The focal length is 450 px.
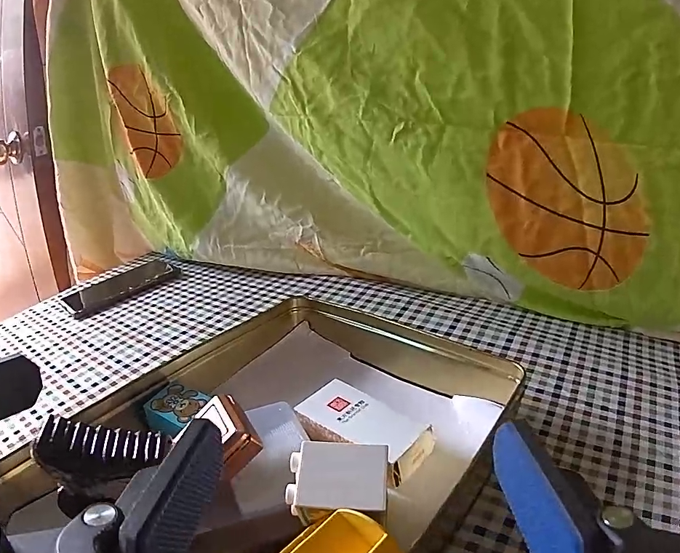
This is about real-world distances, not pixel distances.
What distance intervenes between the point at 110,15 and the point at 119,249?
0.381 metres

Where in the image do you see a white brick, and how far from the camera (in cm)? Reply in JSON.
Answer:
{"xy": [341, 479], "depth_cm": 17.1}

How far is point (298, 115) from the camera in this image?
1.457ft

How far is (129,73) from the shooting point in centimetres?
51.1

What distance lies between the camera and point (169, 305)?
18.96 inches

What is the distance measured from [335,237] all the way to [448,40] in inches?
9.67

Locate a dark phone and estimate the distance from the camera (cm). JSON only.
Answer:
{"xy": [119, 289], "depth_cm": 51.4}

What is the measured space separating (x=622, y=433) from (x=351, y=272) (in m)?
0.338

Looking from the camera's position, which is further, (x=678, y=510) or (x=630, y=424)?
(x=630, y=424)

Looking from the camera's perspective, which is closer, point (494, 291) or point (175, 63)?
point (494, 291)

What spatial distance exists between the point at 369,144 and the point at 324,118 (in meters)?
0.056

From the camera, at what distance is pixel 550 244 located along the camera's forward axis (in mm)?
365

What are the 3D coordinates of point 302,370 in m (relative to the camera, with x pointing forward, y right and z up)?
(0.335, -0.029, -0.071)

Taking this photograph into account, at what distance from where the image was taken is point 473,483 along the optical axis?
20.0 centimetres

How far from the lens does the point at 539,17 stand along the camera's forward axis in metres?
0.301

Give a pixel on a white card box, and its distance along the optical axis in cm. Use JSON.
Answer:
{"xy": [363, 413], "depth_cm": 25.6}

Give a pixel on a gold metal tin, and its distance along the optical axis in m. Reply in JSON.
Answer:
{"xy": [410, 337], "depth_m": 0.315}

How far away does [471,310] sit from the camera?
1.449 feet

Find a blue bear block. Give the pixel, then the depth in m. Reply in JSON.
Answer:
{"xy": [170, 406], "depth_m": 0.253}

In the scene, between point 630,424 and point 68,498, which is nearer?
point 68,498

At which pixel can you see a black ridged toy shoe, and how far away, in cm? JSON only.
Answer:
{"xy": [101, 450], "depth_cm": 17.3}

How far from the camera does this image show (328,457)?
179mm

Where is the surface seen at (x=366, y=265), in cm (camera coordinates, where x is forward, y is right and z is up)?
(50.0, 2.9, 1.3)
